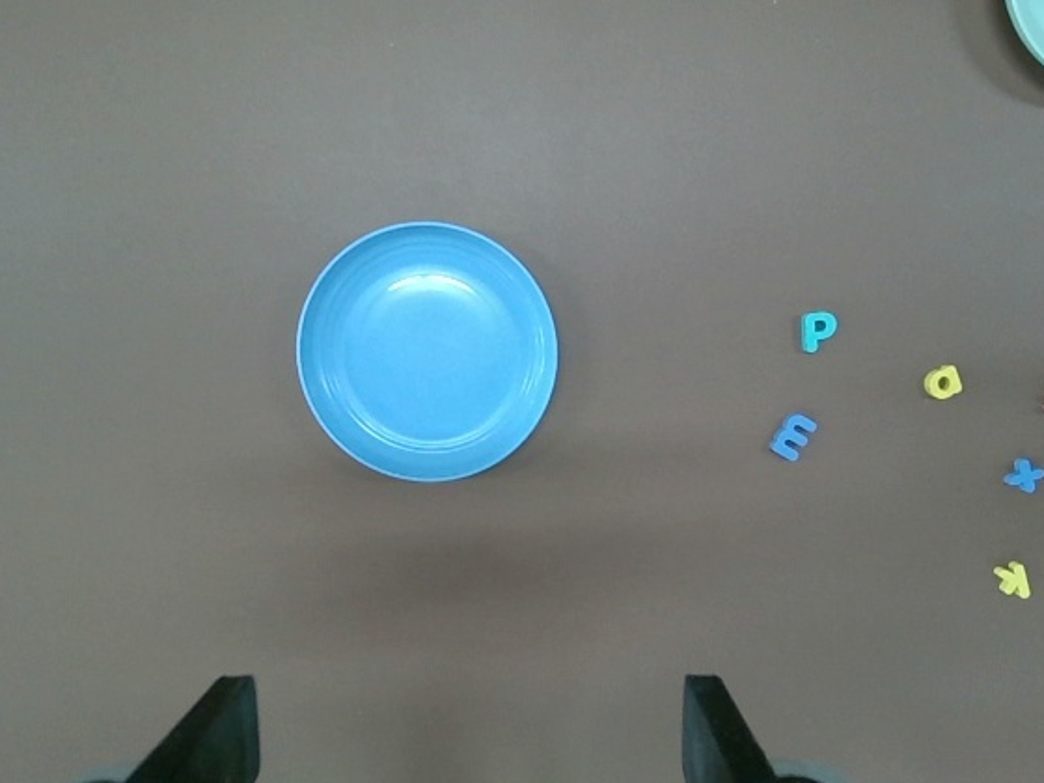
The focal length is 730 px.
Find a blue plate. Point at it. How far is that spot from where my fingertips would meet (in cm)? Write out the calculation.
Where the fingertips would meet: at (473, 691), depth ≈ 16.4 cm
Blue plate: at (427, 340), depth ≈ 56.7 cm
Ahead = object depth - fingertip depth = 56.7 - 16.4 = 40.3 cm
Right of the fingertips ≈ -6.1 cm
Down from the fingertips ≈ -12.3 cm
Distance = sqrt(ahead^2 + right^2 + down^2) = sqrt(40.3^2 + (-6.1)^2 + (-12.3)^2) = 42.6 cm
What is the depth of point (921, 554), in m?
0.616
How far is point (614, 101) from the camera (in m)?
0.544
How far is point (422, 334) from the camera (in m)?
0.566
